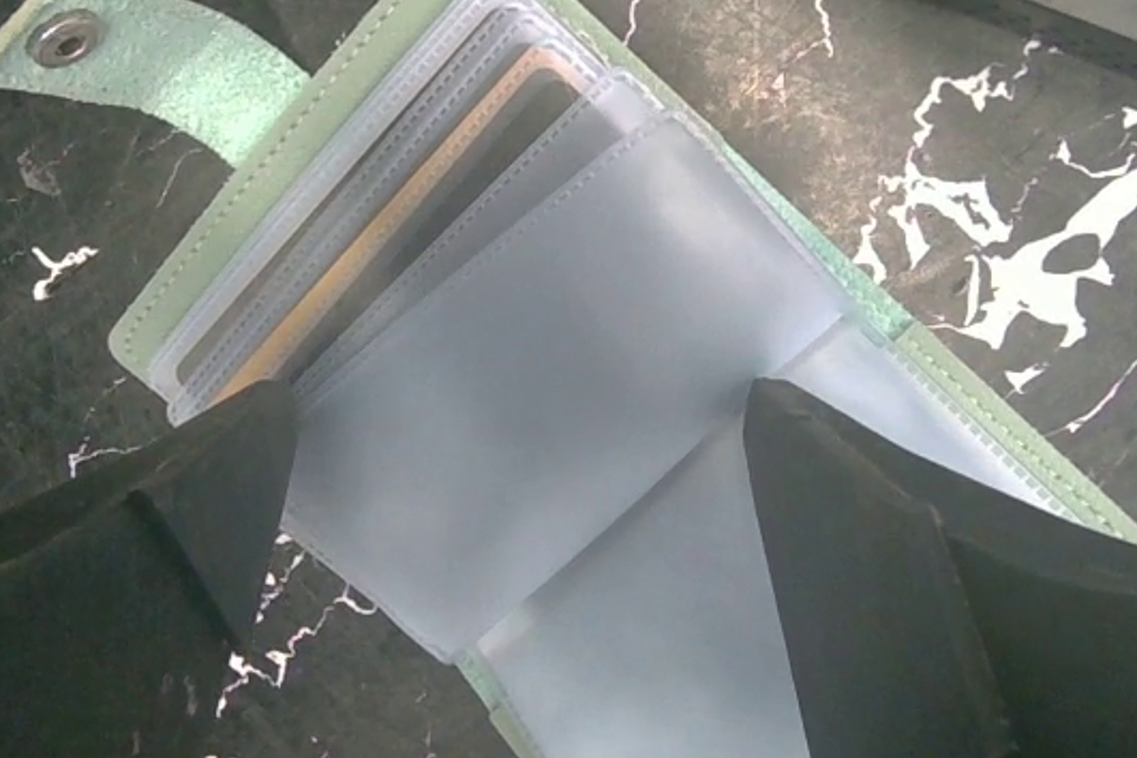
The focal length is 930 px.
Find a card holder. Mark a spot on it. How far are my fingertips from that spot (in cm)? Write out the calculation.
Where the fingertips would meet: pixel (481, 389), depth ~ 14.9 cm
Card holder: pixel (538, 388), depth ~ 14.4 cm
Forward = object depth - fingertip depth = 14.4 - 14.9 = -0.5 cm
Right of the fingertips ~ 0.9 cm
Down from the fingertips ~ -0.1 cm
Distance = sqrt(forward**2 + right**2 + down**2) = sqrt((-0.5)**2 + 0.9**2 + (-0.1)**2) = 1.0 cm
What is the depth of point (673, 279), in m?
0.137
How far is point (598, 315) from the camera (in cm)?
14.1
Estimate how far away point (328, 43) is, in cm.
15.9
